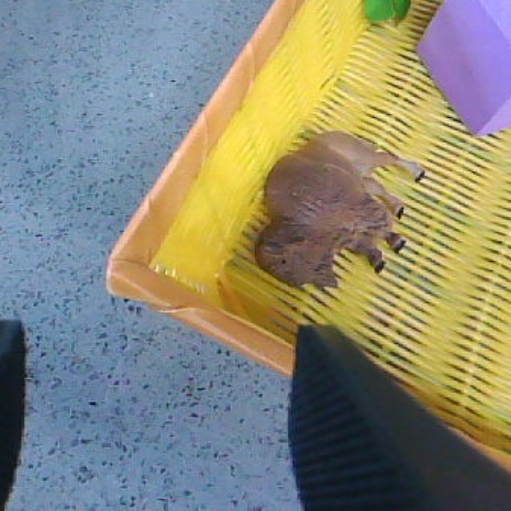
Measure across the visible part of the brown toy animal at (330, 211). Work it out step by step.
True span ≈ 5.4 cm
Endpoints: (266, 194), (391, 229)
Apparent span = √((391 − 266)² + (229 − 194)²) = 130 px
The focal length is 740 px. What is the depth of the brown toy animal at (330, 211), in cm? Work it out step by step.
Distance from the camera = focal length × true span / apparent span = 740 × 5.4 / 130 = 30.7 cm
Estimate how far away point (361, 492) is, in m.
0.09
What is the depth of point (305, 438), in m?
0.11
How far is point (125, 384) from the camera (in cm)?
30.9
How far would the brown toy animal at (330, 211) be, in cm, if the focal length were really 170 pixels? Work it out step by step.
Distance from the camera = focal length × true span / apparent span = 170 × 5.4 / 130 = 7.1 cm
